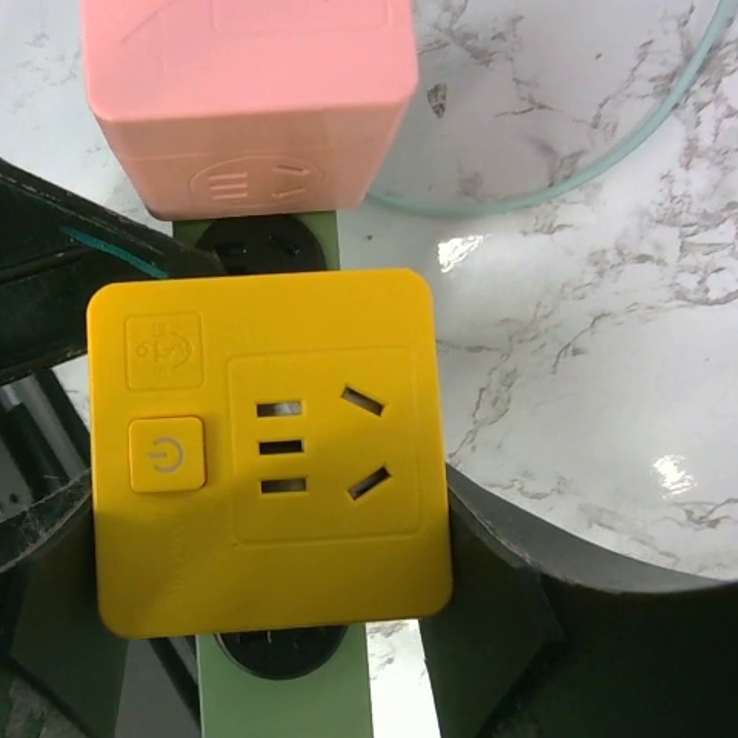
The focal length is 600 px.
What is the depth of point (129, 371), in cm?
10.1
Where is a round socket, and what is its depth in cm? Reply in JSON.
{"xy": [271, 654], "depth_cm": 13.2}
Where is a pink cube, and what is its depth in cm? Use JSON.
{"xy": [236, 106], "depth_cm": 10.8}
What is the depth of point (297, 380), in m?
0.101
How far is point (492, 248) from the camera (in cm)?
20.0
